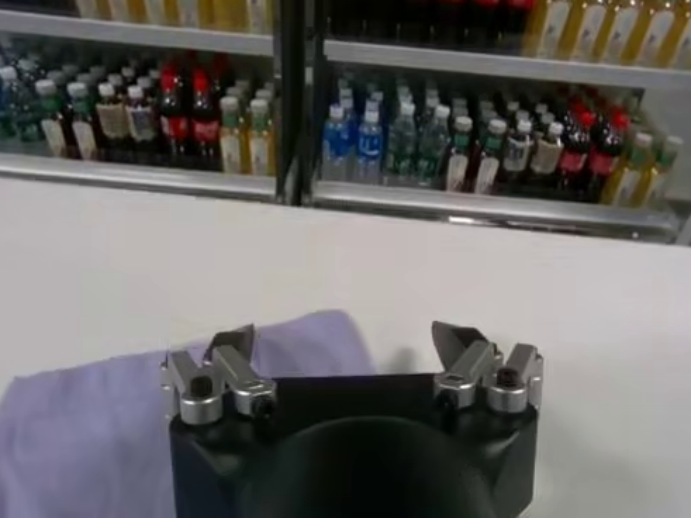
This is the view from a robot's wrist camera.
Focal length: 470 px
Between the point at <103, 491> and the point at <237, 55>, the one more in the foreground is the point at <103, 491>.
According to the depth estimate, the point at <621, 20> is 95 cm from the camera.
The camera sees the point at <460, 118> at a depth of 109 cm.
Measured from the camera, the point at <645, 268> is 29 cm away.
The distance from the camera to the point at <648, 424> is 20 cm.
